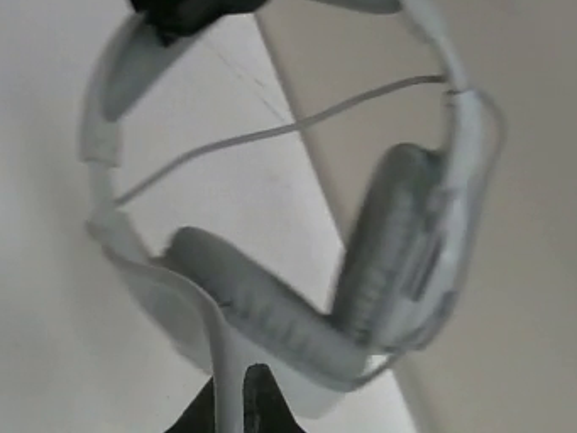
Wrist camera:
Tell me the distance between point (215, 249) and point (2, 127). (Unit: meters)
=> Estimated: 0.361 m.
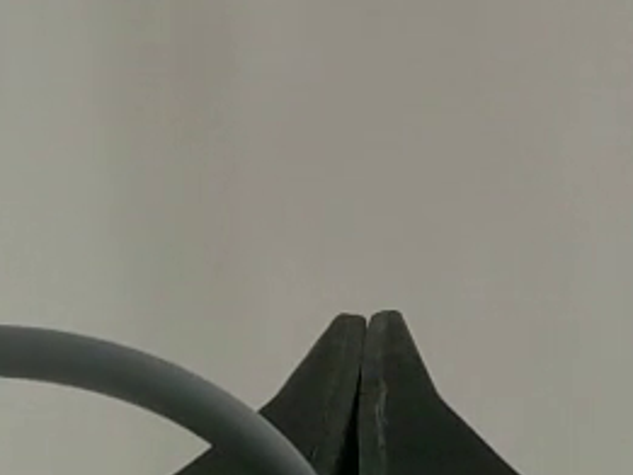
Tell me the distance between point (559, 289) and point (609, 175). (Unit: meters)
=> Estimated: 0.068 m.
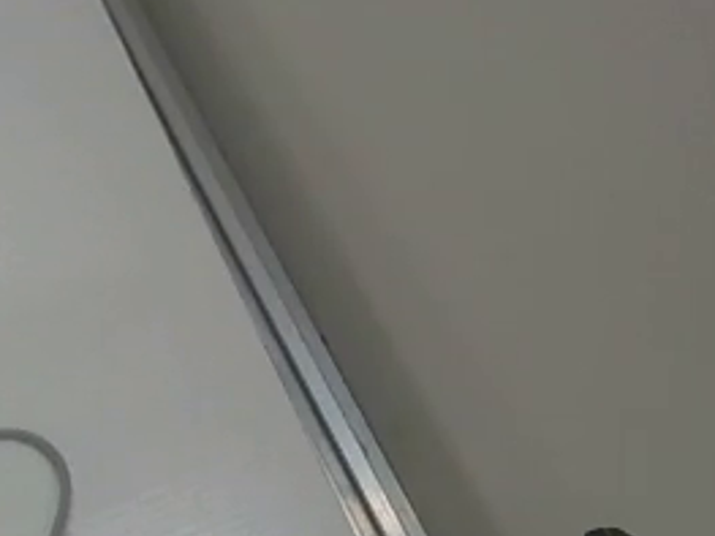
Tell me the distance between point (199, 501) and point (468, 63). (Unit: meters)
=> Estimated: 0.207 m.
